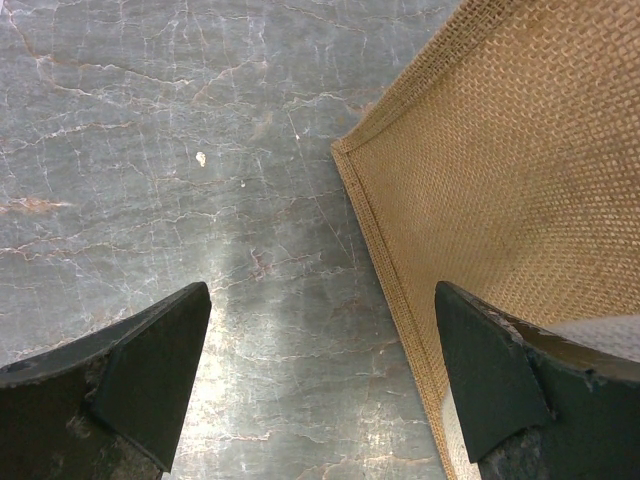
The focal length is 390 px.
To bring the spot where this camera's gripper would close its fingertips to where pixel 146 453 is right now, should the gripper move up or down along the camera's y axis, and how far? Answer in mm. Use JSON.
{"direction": "down", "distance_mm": 35}

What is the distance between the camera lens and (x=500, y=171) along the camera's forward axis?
5.34 inches

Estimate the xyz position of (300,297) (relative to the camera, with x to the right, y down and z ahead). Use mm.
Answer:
(-18, 42, 282)

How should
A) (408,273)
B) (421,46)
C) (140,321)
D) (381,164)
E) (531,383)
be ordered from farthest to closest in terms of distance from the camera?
1. (421,46)
2. (408,273)
3. (381,164)
4. (140,321)
5. (531,383)

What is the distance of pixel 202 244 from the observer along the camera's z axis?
275 millimetres

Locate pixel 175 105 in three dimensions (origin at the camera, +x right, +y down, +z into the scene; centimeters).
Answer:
(-10.7, -9.6, 27.7)

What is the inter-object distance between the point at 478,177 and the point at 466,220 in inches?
1.08

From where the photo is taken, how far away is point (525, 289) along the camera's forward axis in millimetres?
147

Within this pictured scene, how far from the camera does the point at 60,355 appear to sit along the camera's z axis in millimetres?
83

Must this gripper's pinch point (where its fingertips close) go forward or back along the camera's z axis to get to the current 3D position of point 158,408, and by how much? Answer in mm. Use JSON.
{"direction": "back", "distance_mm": 45}

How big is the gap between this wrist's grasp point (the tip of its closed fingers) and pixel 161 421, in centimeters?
6.8

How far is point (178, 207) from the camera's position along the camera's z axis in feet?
0.90

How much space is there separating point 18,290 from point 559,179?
1.024ft

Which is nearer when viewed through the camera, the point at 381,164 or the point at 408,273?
the point at 381,164

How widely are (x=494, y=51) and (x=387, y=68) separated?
207 millimetres

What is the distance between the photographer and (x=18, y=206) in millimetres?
259

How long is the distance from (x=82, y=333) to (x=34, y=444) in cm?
23.4

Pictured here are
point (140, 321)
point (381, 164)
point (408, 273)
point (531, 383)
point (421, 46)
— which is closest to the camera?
point (531, 383)

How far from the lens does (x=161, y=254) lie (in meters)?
0.27

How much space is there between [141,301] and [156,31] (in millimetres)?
193

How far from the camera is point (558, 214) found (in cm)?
12.0

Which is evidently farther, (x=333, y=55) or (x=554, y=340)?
(x=333, y=55)

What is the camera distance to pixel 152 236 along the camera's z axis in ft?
0.89

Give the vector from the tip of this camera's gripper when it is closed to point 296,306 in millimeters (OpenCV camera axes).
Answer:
(-19, 29, 132)

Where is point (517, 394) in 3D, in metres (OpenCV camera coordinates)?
(0.042, 0.034, 0.085)

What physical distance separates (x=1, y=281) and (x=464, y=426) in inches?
11.51

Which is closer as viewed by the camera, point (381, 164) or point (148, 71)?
point (381, 164)
